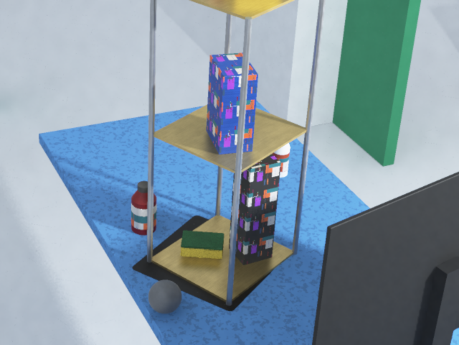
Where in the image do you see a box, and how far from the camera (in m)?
[257,210], 1.986 m

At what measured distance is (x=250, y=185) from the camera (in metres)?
1.94

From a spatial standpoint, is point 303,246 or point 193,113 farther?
point 303,246

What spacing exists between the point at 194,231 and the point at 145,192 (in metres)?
0.14

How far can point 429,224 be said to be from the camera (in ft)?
5.06

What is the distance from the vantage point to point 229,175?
2369 mm

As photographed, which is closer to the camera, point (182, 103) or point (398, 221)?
point (398, 221)

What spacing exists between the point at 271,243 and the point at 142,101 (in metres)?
2.61

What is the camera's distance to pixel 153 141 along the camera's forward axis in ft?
6.21

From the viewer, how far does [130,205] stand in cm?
222.9

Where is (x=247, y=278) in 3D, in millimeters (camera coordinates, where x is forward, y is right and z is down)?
(2007, 38, 222)

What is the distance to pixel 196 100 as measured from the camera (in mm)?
4611

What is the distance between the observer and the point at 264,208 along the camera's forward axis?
6.533 ft

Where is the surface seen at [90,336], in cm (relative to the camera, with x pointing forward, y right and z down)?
(311.8, -45.3, 53.5)

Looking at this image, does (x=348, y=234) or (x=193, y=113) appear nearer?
(x=348, y=234)

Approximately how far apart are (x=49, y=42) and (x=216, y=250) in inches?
130.14

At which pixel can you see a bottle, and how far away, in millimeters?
[141, 210], 2096 millimeters

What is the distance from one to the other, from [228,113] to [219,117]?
21 millimetres

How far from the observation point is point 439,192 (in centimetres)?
151.7
